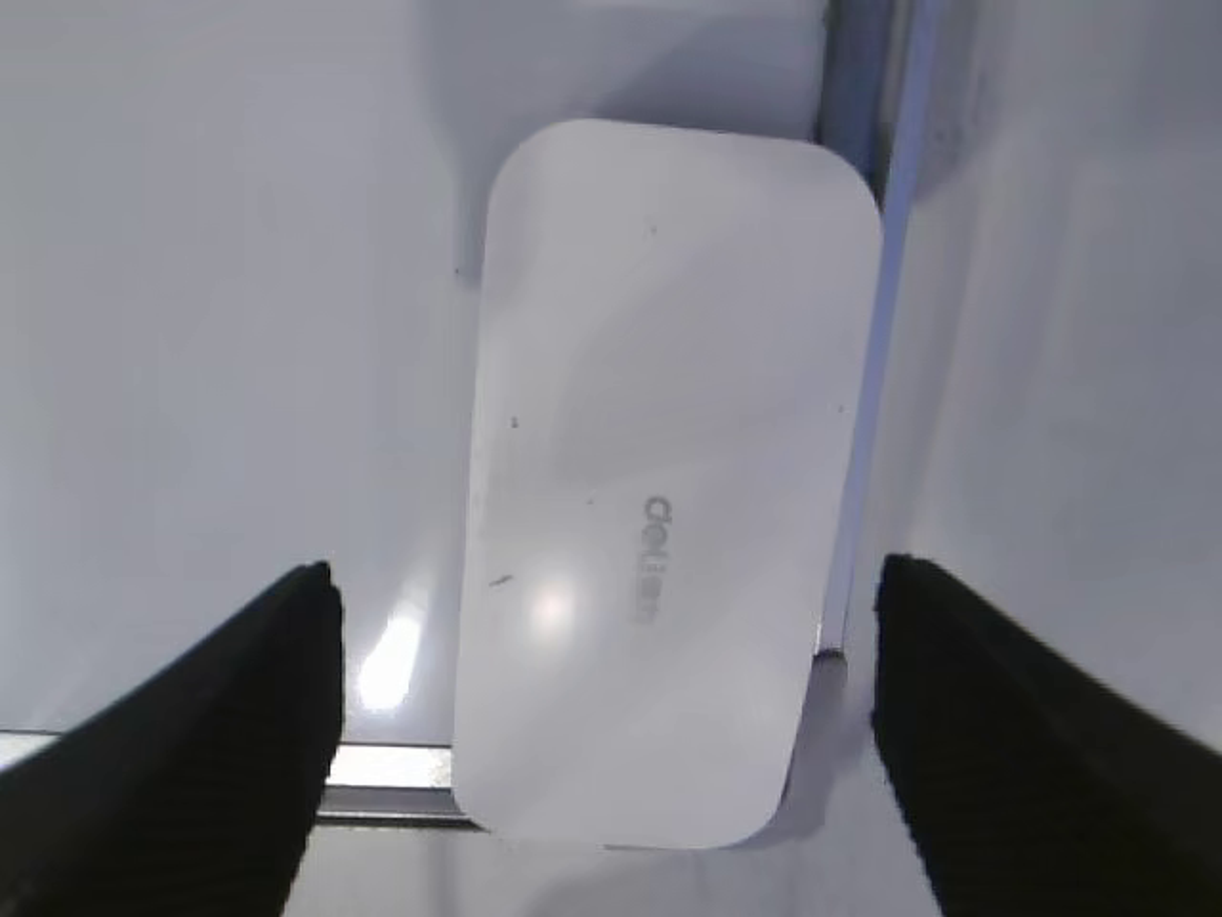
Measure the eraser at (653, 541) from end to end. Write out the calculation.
Physical span ~ 13.3 cm
Edges: (623, 845), (694, 131)
Span in the image = sqrt((694 - 623)**2 + (845 - 131)**2) = 718 px
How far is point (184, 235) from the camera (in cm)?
17.6
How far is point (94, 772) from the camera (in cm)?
7.4
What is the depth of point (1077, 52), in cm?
17.4
